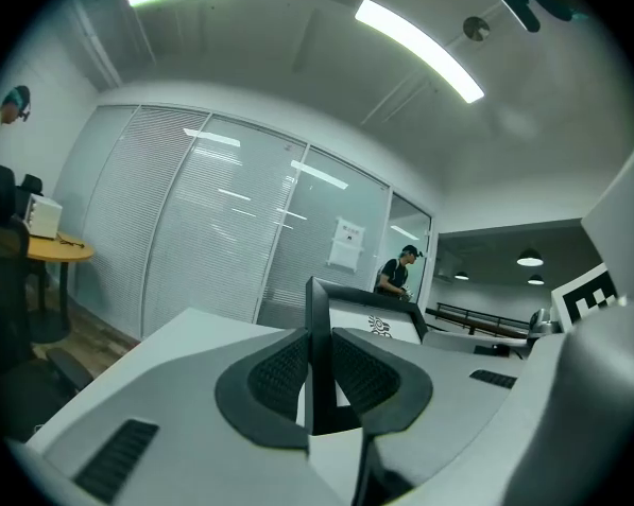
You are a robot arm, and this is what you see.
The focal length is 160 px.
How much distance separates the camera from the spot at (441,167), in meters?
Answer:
2.383 m
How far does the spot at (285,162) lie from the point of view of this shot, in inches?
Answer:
59.8 in
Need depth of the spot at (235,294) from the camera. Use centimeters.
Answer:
137.3 cm
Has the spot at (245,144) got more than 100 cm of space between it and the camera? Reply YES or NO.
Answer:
YES
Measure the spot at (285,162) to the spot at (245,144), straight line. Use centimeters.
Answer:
45.7 cm
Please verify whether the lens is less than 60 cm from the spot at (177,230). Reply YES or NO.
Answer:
NO
